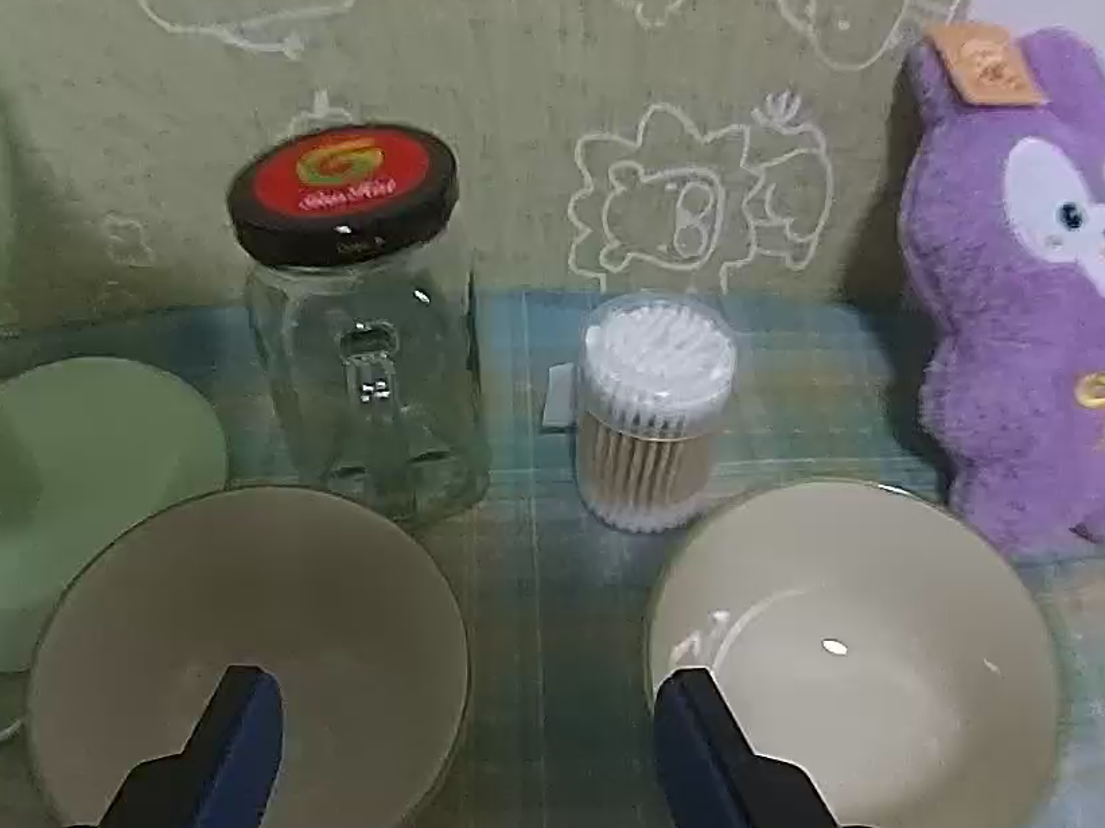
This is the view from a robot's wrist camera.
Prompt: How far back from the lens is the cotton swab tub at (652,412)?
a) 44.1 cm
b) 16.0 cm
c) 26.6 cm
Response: c)

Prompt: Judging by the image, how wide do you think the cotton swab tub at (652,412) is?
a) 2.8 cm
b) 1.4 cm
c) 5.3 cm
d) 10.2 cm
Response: c)

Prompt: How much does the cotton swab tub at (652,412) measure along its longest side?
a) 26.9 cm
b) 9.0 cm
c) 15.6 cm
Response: b)

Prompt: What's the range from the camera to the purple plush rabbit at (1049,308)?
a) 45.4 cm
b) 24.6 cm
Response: b)

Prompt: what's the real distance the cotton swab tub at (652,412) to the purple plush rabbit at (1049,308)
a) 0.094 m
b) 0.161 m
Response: b)

